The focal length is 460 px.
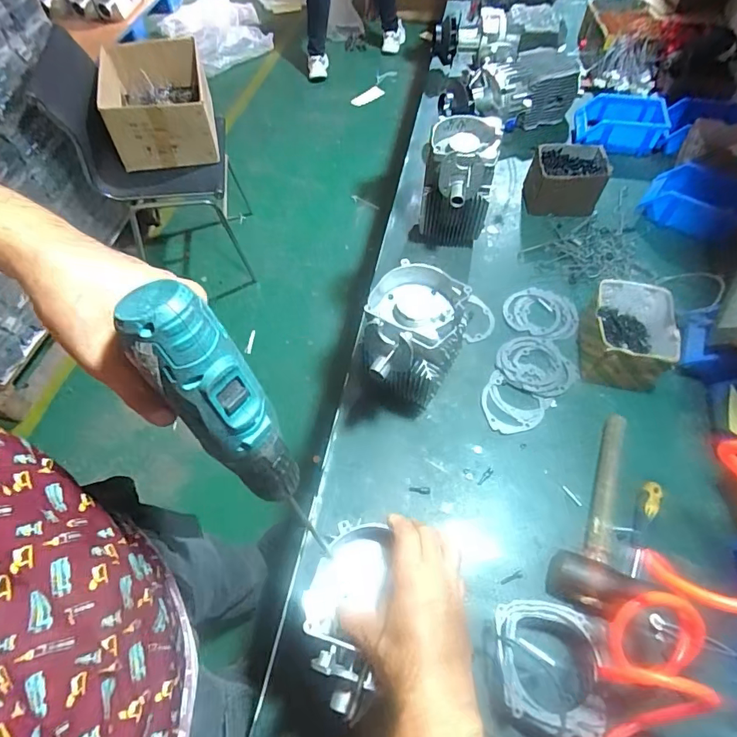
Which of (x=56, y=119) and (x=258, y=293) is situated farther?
(x=258, y=293)

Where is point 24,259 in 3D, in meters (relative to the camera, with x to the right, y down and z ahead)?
(-0.193, -0.061, 0.258)

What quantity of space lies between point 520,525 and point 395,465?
0.650 feet

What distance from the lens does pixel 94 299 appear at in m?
0.27

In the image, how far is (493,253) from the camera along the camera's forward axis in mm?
941

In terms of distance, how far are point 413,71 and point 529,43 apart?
1.52m

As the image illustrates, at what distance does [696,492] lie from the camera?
25.97 inches

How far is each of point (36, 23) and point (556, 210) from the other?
1479 mm

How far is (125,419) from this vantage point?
151.4 centimetres

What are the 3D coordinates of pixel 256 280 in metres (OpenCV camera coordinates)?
(-0.455, -0.360, 1.876)

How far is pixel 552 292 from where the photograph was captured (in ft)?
2.84

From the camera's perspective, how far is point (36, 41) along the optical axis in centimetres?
127.4

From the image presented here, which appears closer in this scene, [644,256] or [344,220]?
[644,256]

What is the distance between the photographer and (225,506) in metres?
1.52

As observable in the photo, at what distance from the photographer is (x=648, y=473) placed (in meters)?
0.67

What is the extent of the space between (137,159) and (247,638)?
1417 mm

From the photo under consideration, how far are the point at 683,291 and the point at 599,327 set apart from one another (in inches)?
10.94

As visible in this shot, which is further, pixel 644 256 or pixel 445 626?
pixel 644 256

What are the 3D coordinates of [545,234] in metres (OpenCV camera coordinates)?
(0.363, -0.276, 0.943)

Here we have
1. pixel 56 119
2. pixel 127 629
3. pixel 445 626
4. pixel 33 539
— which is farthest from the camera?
pixel 56 119

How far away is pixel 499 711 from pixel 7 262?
0.64m

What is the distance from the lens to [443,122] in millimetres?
811

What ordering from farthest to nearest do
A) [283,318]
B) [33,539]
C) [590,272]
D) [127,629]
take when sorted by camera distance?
[283,318] → [590,272] → [127,629] → [33,539]
